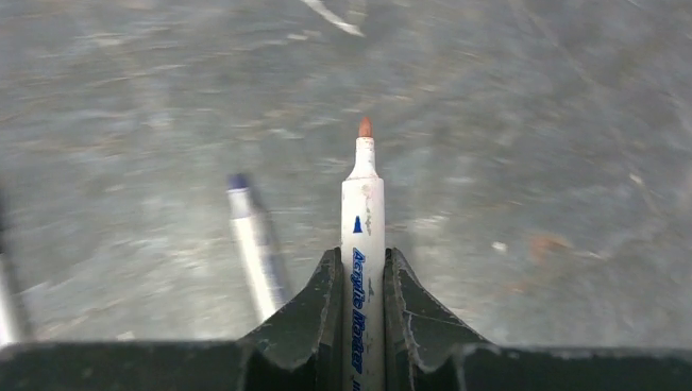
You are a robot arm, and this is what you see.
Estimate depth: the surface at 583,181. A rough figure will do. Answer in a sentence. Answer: It's roughly 213 millimeters from the lens.
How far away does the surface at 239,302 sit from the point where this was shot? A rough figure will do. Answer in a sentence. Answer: I'd estimate 227 millimeters.
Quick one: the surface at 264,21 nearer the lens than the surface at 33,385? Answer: No.
